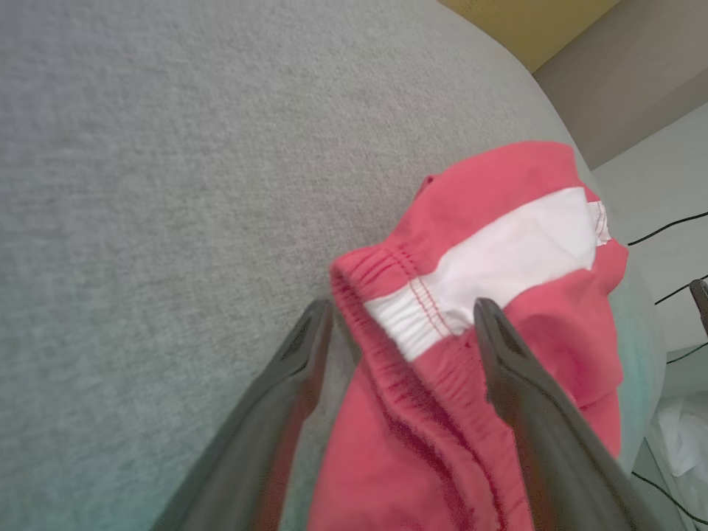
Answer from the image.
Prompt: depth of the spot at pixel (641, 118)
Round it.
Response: 65 centimetres

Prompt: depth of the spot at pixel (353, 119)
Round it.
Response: 17 centimetres

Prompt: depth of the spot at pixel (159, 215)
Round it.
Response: 10 centimetres

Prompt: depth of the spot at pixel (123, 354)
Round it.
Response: 9 centimetres

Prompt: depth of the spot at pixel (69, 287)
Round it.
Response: 9 centimetres

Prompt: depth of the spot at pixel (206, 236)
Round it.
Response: 11 centimetres

